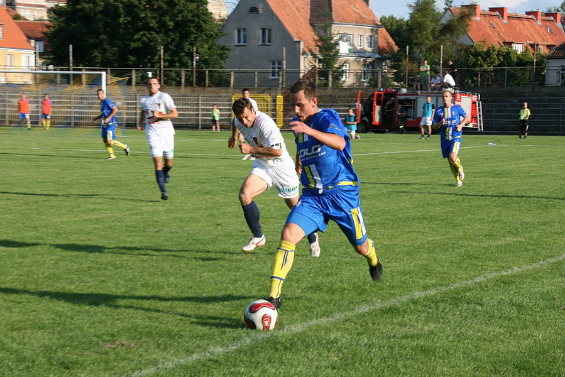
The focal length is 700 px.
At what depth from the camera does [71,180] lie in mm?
15391

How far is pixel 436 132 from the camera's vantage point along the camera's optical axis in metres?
15.3

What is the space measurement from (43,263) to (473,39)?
7718cm

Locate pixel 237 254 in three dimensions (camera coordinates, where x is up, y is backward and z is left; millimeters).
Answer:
(-730, -7770, 503)

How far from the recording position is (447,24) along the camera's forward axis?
69.0 metres

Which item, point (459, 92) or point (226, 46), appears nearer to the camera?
point (459, 92)

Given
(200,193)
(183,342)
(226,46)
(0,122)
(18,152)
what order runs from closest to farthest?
(183,342), (200,193), (18,152), (0,122), (226,46)

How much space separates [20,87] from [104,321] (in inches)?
1273

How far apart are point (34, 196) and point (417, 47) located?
60.5 meters

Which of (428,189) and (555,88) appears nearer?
(428,189)

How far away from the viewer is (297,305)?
5691 mm

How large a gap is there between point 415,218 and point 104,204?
509 cm

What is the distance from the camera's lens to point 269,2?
213 feet

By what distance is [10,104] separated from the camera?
1427 inches

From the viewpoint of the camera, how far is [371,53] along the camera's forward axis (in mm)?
72938

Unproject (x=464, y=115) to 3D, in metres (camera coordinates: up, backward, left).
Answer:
(1.56, -15.05, -3.91)

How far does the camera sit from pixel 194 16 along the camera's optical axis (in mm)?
56844

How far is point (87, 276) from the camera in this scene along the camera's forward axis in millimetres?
6676

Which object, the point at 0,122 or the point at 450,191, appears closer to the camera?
the point at 450,191

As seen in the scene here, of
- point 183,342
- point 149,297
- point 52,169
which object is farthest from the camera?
point 52,169

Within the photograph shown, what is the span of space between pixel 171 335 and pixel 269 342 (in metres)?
0.70

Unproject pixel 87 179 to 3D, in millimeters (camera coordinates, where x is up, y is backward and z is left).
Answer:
(202, -15477, 4311)

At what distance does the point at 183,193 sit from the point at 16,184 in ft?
12.9
